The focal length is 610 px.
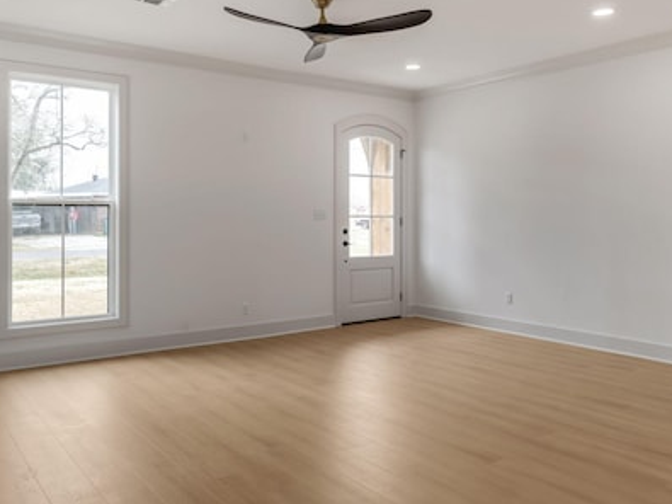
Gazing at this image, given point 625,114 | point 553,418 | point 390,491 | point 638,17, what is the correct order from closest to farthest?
point 390,491, point 553,418, point 638,17, point 625,114

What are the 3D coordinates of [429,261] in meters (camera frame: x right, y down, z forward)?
(1.17, 0.11, 7.70)

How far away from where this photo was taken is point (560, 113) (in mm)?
6135

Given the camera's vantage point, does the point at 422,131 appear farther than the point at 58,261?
Yes

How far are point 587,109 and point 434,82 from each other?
74.3 inches

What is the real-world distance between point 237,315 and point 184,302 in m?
0.61

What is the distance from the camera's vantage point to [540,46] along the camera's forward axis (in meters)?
5.59

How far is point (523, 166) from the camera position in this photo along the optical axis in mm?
6510

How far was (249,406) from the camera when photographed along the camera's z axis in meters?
4.20

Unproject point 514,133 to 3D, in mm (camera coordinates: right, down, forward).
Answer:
(1937, -1285, 6578)

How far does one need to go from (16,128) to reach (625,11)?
5036 millimetres

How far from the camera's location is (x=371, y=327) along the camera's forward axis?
7.12 metres

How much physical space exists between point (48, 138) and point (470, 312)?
15.7ft

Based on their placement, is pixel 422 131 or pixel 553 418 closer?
pixel 553 418

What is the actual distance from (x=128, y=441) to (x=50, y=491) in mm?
649

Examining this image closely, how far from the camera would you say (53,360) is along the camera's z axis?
5365 millimetres

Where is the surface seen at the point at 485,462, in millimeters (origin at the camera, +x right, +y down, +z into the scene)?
(774, 1080, 3240)

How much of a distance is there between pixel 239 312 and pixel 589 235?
359 centimetres

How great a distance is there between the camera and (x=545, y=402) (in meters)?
4.25

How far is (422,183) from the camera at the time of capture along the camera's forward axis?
7.73 m

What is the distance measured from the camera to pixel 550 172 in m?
6.27

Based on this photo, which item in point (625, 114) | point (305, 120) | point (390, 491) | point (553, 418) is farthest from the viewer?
point (305, 120)
